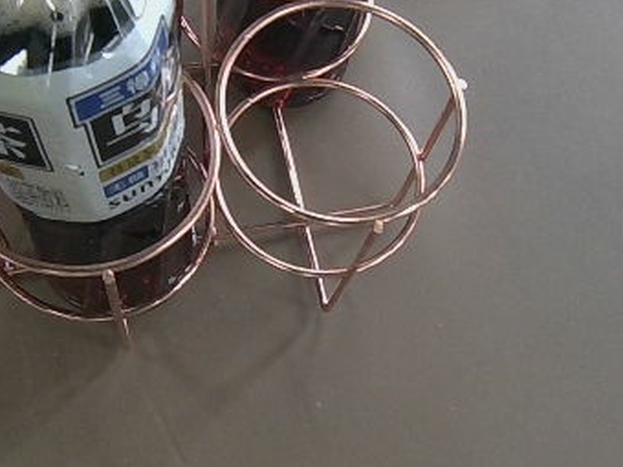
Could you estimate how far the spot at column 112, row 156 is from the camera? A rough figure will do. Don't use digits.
Ten inches.
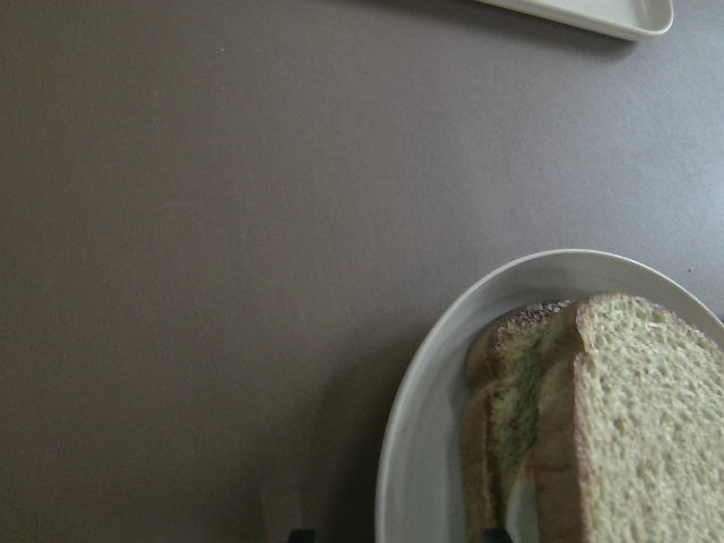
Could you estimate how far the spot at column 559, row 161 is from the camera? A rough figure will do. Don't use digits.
Ten inches.
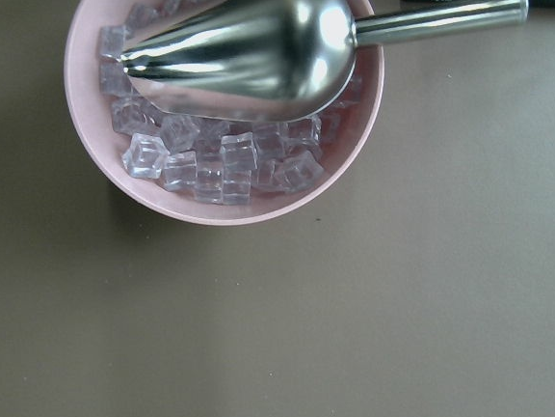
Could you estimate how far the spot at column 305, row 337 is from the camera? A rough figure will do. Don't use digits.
Fourteen inches.
